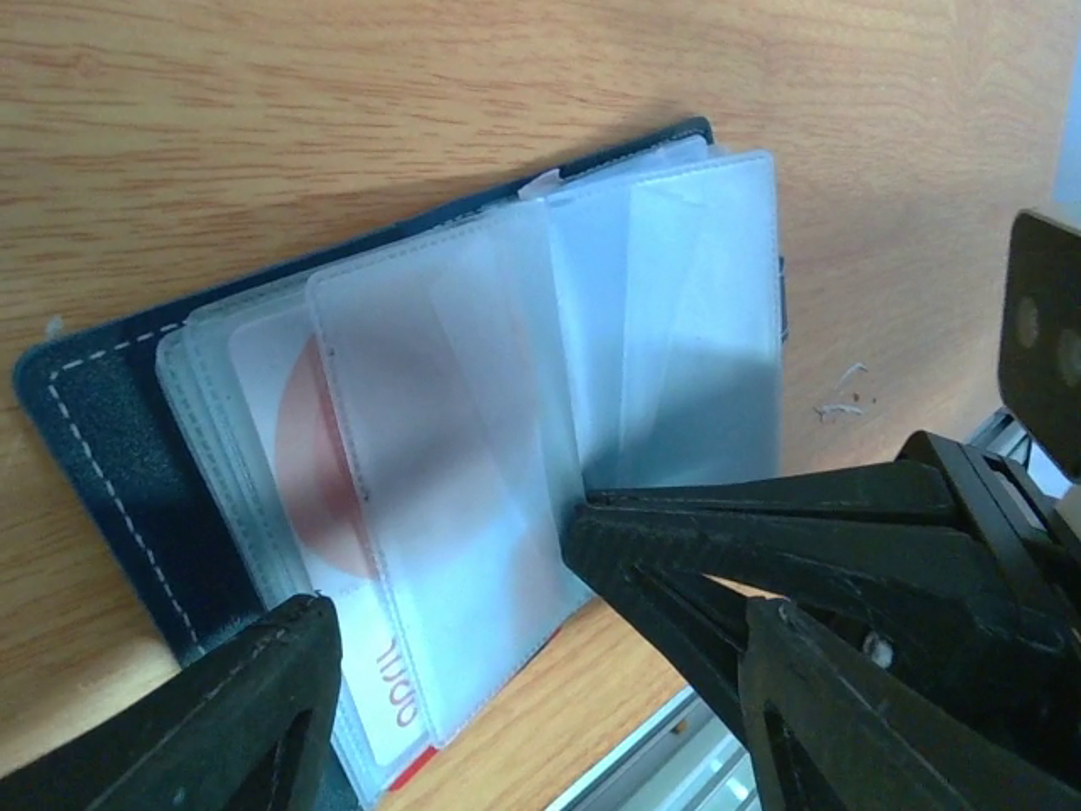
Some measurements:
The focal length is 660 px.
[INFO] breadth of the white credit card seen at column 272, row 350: 1.1 cm.
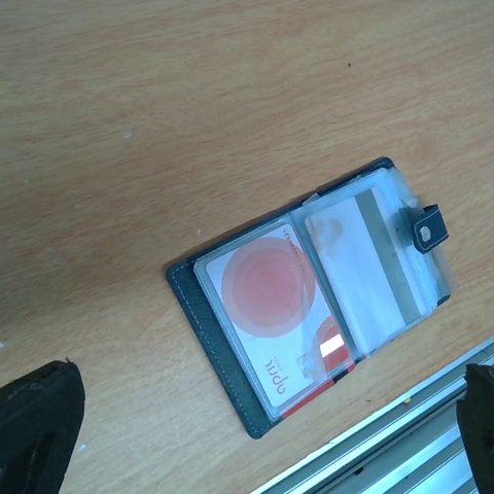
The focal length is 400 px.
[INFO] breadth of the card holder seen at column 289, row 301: 9.9 cm.
